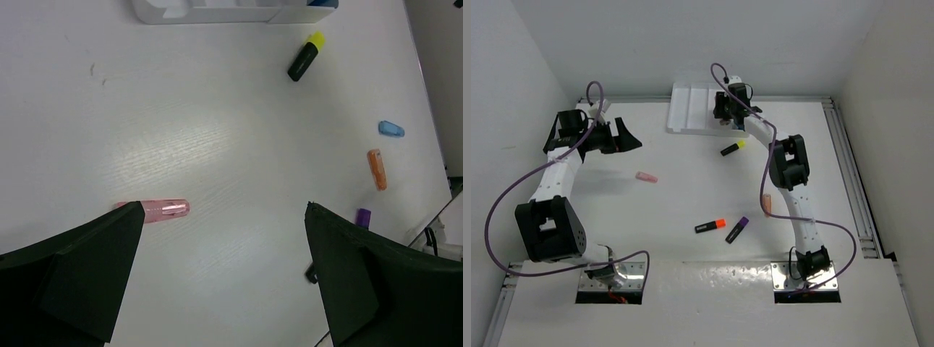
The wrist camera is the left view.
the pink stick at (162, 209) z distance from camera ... 12.8 inches
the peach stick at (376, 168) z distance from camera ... 22.2 inches
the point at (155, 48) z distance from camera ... 13.6 inches
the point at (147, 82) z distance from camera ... 13.3 inches
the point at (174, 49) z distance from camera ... 14.1 inches
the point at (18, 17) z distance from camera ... 10.8 inches
